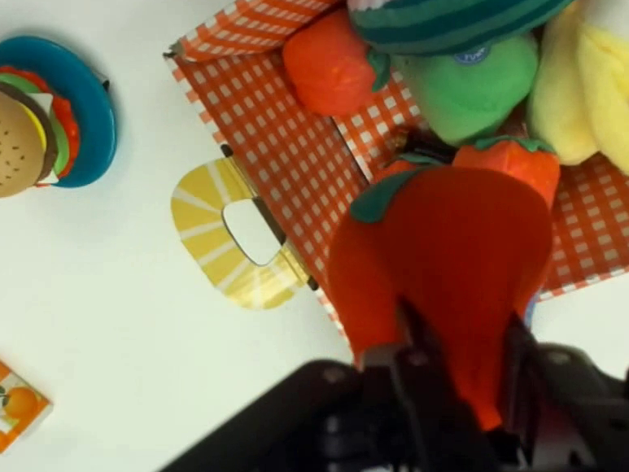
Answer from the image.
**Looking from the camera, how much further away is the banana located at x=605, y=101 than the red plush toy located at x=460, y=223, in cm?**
7.9

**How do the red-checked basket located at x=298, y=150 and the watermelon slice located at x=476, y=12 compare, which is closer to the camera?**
watermelon slice

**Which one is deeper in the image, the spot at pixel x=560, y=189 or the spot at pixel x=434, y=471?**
spot at pixel x=560, y=189

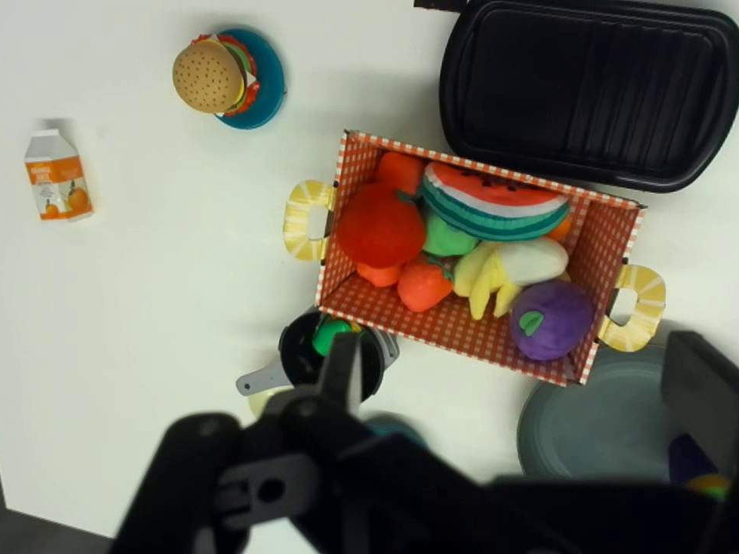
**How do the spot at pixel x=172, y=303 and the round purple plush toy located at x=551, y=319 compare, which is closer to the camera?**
round purple plush toy located at x=551, y=319

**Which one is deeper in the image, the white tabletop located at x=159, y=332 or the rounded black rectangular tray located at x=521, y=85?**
white tabletop

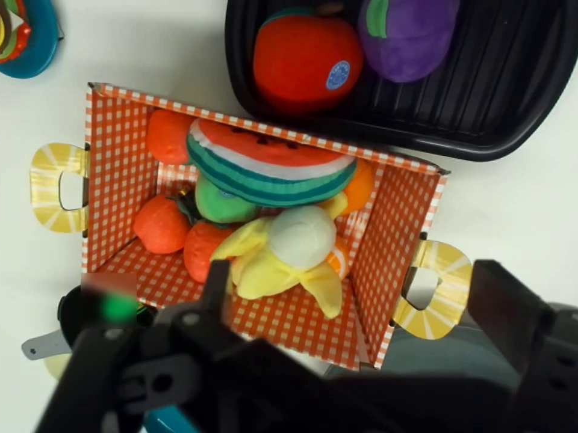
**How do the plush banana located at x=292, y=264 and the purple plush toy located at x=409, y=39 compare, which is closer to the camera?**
purple plush toy

